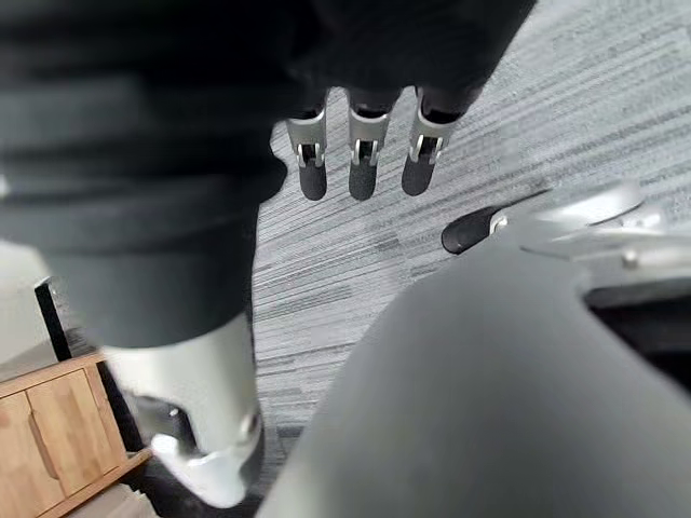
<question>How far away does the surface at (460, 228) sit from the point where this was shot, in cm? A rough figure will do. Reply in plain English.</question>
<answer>The surface at (460, 228) is at a depth of 53 cm.</answer>
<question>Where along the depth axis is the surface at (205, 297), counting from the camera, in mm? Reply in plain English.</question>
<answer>The camera sees the surface at (205, 297) at a depth of 61 mm.</answer>
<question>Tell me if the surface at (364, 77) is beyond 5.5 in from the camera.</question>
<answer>No</answer>
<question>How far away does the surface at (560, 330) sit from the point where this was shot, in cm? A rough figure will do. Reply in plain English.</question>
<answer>The camera sees the surface at (560, 330) at a depth of 10 cm.</answer>
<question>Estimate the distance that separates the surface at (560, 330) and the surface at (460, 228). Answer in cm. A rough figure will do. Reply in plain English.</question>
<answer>The estimated distance from the surface at (460, 228) to the surface at (560, 330) is 46 cm.</answer>
